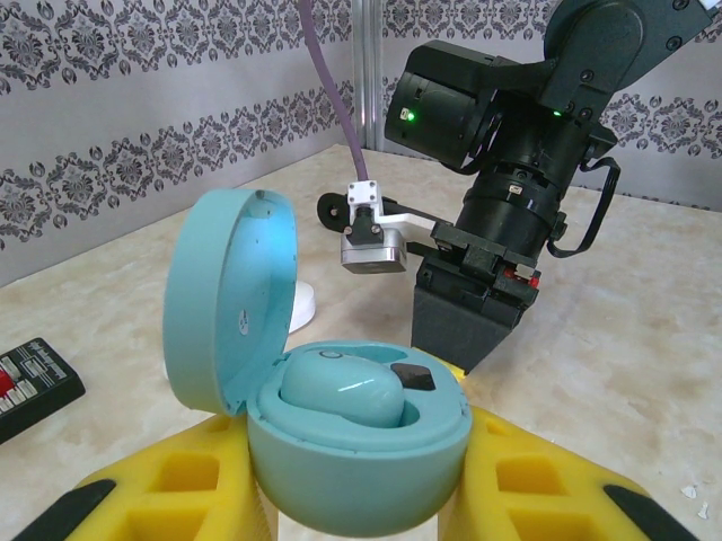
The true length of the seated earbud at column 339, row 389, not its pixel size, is 2.1cm.
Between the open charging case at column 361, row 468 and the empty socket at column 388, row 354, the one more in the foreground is the open charging case.
